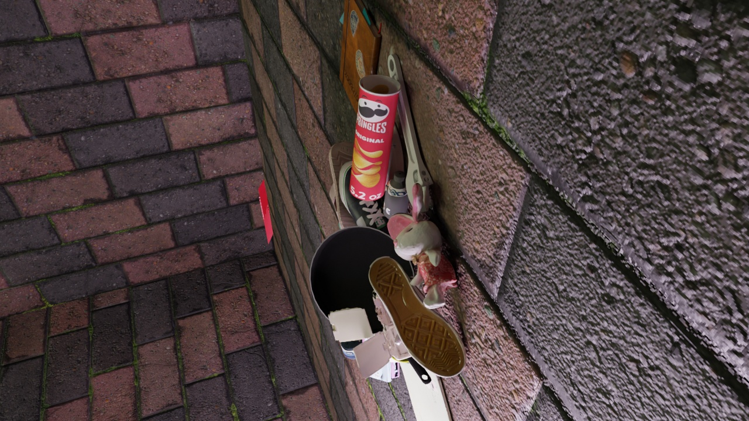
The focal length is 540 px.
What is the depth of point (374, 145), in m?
0.91
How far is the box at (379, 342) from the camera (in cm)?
100.4
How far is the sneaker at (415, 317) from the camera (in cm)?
95.8
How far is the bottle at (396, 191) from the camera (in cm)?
100.3
